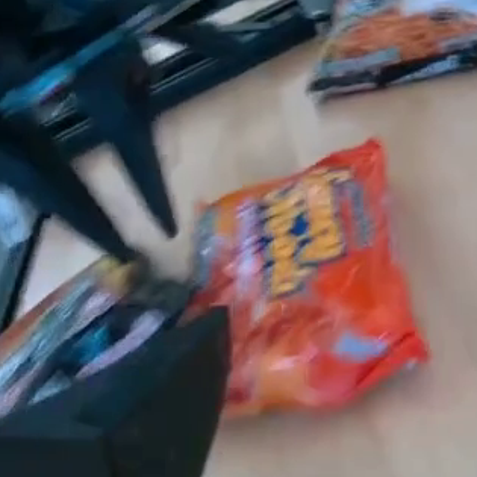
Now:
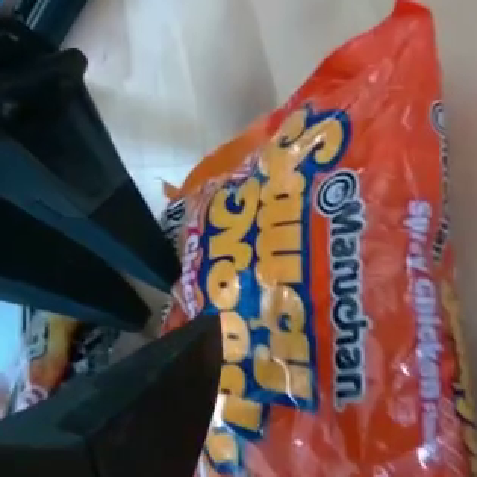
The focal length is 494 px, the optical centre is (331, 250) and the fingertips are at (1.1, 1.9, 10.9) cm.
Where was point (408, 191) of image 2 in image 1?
[381, 193]
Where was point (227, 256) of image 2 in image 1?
[279, 214]
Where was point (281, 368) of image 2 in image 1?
[322, 250]
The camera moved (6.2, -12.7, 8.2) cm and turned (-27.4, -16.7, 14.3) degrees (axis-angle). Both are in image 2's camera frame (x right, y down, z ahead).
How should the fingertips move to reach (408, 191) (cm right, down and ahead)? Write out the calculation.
Same point in image 1: (381, 193)
Lens distortion: small
Corrected for the turn = (381, 193) rotated by (27.4, 16.7, -14.3) degrees = (508, -137)
Disparity in y = -137 − 191 = -328 px
Pixels from centre = -137 − 250 = -387 px
Depth = (focal length × move down − pixels from centre × move ahead) / disparity = (494 × (-12.7) − (-387) × 8.2) / (-328) = (-6273.8 − (-3173.4)) / (-328) = -3100.4 / (-328) = 9.5 cm
Right of the camera = (x − centre x) × depth / focal length = (408 − 331) × 9.5 / 494 = 1.5 cm
Down from the camera = (y − centre y) × depth / focal length = (191 − 250) × 9.5 / 494 = -1.1 cm
Offset = (right, down, depth) − fingertips = (1.5, -1.1, 9.5) − (1.1, 1.9, 10.9) = (0.4, -3.0, -1.4) cm
Between the fingers? no
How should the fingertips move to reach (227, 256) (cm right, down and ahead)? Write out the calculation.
Same point in image 1: (279, 214)
Lens distortion: small
Corrected for the turn = (279, 214) rotated by (27.4, 16.7, -14.3) degrees = (387, -57)
Disparity in y = -57 − 256 = -313 px
Pixels from centre = -57 − 250 = -307 px
Depth = (focal length × move down − pixels from centre × move ahead) / disparity = (494 × (-12.7) − (-307) × 8.2) / (-313) = (-6273.8 − (-2517.4)) / (-313) = -3756.4 / (-313) = 12.0 cm
Right of the camera = (x − centre x) × depth / focal length = (227 − 331) × 12.0 / 494 = -2.5 cm
Down from the camera = (y − centre y) × depth / focal length = (256 − 250) × 12.0 / 494 = 0.1 cm
Offset = (right, down, depth) − fingertips = (-2.5, 0.1, 12.0) − (1.1, 1.9, 10.9) = (-3.6, -1.8, 1.1) cm
Between the fingers? no
